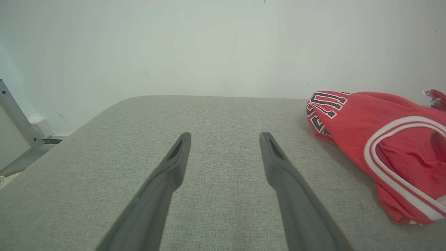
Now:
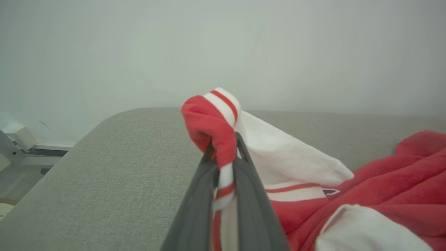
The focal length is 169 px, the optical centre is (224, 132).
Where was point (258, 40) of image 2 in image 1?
[232, 42]
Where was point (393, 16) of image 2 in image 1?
[334, 18]
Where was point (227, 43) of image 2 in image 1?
[209, 44]
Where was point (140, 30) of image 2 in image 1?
[143, 36]
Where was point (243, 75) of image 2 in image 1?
[223, 69]
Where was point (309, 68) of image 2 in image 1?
[274, 62]
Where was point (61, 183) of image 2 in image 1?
[88, 130]
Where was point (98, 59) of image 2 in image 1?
[110, 59]
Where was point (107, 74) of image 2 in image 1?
[117, 71]
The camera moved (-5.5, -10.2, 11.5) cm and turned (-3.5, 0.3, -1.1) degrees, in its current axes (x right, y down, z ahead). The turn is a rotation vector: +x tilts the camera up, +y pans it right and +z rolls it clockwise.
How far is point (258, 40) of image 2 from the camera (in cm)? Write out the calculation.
Same point in image 1: (232, 42)
Lens distortion: small
With the camera's turn undone = (232, 42) rotated by (3.5, -0.3, 1.1) degrees = (233, 28)
Shift in x = 233 - 258 = -25 px
Pixels from centre = 233 - 224 = 9 px
Depth = (focal length × move right - pixels from centre × move ahead) / shift = (169 × (-5.5) - 9 × 11.5) / (-25) = (-929.5 - 103.5) / (-25) = -1033 / (-25) = 41.3 cm
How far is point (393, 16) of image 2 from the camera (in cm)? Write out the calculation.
Same point in image 1: (334, 18)
Lens distortion: too large to triangulate
Depth by eye ≈ 37.0 cm
